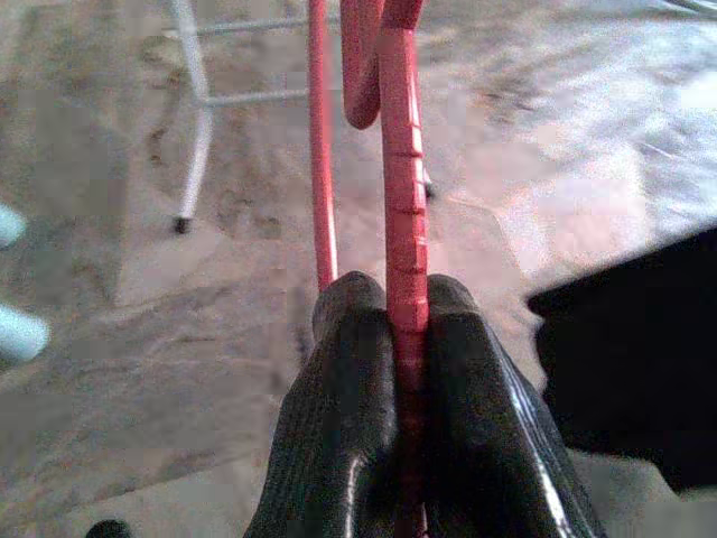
Question: Say the depth of the surface at <193, 457>. (in centimeters)
Answer: 71.6

Question: Which one is closer to the lens, the surface at <208, 321> or the surface at <220, 146>, in this image?
Answer: surface at <208, 321>

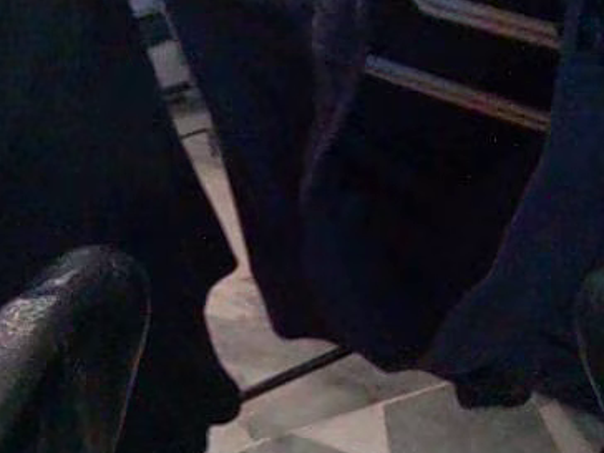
Question: Say the depth of the surface at <47, 304>. (in centimeters)
Answer: 7.5

Question: Which one is closer to the lens, the surface at <589, 38> or the surface at <455, 22>, in this image?
Answer: surface at <589, 38>

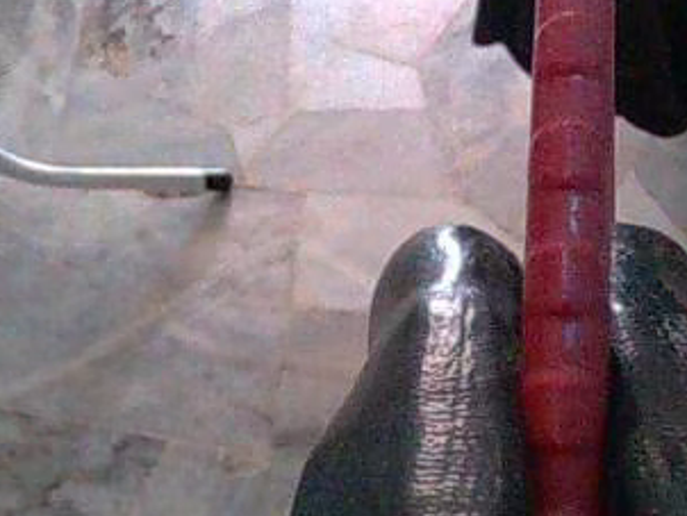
Question: Say the depth of the surface at <42, 48>. (in centimeters)
Answer: 128.7

Question: Which one is closer to the lens, the surface at <126, 426> or the surface at <410, 414>, in this image?
Answer: surface at <410, 414>

